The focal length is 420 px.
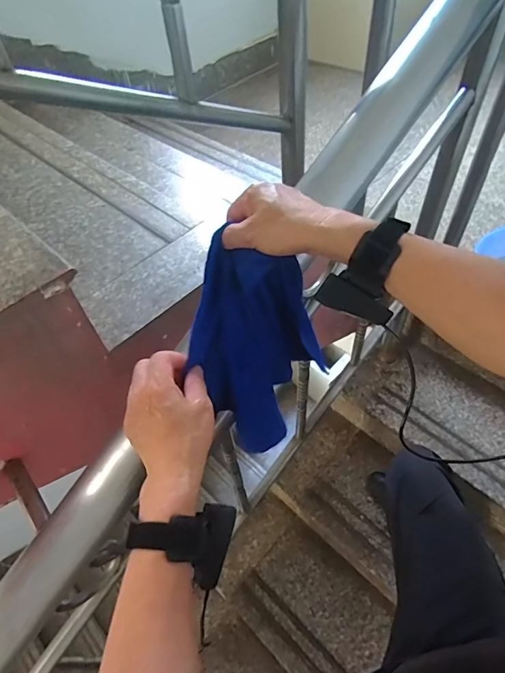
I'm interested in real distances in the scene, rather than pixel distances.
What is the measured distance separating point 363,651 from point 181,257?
1057 mm

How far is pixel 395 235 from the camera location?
1.191ft

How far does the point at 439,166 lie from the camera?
78.6cm

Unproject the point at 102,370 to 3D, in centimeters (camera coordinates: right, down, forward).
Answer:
(-23.0, 5.3, 64.4)

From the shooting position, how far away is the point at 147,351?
0.671 m

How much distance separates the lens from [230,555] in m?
1.190

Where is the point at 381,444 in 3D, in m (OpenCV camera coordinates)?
(0.368, 0.306, 1.200)

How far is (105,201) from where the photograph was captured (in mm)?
862

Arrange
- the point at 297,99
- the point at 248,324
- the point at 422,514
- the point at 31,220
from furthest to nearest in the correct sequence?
the point at 31,220 → the point at 297,99 → the point at 422,514 → the point at 248,324

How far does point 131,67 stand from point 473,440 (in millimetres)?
1953

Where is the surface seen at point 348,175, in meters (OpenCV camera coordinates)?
(0.116, -0.194, 0.508)

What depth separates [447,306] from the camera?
13.71 inches

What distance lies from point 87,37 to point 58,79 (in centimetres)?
167.9

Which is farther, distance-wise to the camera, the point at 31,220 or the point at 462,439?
the point at 462,439

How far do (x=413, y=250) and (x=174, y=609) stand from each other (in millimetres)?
343

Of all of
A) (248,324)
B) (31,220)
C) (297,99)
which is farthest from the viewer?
(31,220)

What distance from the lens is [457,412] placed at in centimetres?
112.7

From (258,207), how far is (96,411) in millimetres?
449

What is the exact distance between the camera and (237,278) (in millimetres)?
472

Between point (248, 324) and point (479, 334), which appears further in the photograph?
point (248, 324)

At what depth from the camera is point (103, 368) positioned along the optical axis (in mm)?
643

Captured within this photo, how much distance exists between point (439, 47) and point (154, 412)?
55.2 cm

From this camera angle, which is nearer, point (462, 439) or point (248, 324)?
point (248, 324)
